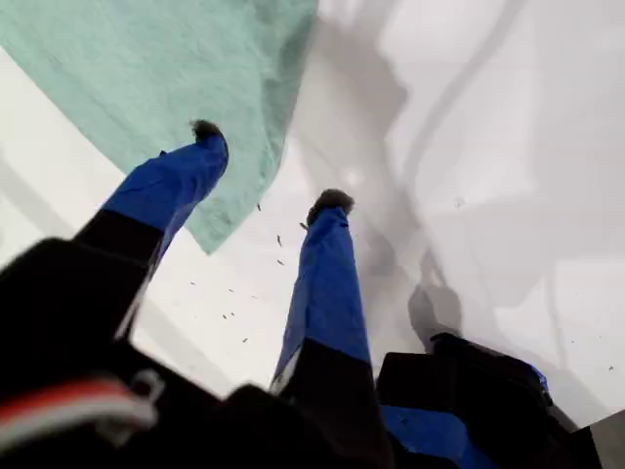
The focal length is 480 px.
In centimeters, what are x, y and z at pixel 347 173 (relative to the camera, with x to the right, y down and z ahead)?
(2.3, -3.8, 29.9)

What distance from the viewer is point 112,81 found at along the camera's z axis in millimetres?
319

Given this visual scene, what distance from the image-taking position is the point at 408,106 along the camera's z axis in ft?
0.877

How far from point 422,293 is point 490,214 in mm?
76

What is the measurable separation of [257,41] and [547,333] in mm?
226

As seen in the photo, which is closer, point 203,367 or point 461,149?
point 461,149

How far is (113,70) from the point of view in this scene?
314 mm

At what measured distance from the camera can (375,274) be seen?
32.3 centimetres

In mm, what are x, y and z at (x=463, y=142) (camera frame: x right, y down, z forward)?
(82, -50, 257)

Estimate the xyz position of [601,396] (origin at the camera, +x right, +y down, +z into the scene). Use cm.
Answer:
(15.7, 8.7, 26.0)

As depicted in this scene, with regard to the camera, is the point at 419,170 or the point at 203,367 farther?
the point at 203,367

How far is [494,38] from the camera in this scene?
22.2 centimetres

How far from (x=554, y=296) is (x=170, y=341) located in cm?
29.9

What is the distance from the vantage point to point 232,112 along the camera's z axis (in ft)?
0.983

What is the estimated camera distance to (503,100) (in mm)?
231

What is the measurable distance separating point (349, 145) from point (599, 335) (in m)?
0.169

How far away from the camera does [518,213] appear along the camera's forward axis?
25.2 centimetres

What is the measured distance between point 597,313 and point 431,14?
17.1cm

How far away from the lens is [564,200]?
23.3 centimetres

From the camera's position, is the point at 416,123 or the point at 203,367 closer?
the point at 416,123

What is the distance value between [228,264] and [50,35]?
0.193 meters
